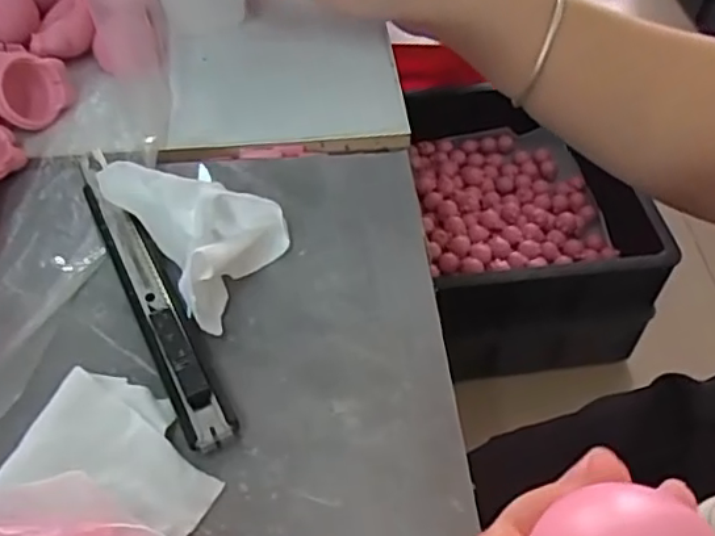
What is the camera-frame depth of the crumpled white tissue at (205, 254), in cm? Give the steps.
Opposite edges: (100, 169), (222, 333)
Actual span parallel to the image plane ≈ 7.0 cm
Span in the image = √((222 - 100)² + (333 - 169)²) = 204 px
Focal length ≈ 730 px
Distance = focal length × actual span / span in the image = 730 × 7.0 / 204 = 25.0 cm
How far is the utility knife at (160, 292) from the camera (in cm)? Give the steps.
Opposite edges: (88, 157), (218, 447)
Actual span parallel to the image plane ≈ 10.5 cm
Span in the image = √((218 - 88)² + (447 - 157)²) = 318 px
Distance = focal length × actual span / span in the image = 730 × 10.5 / 318 = 24.1 cm
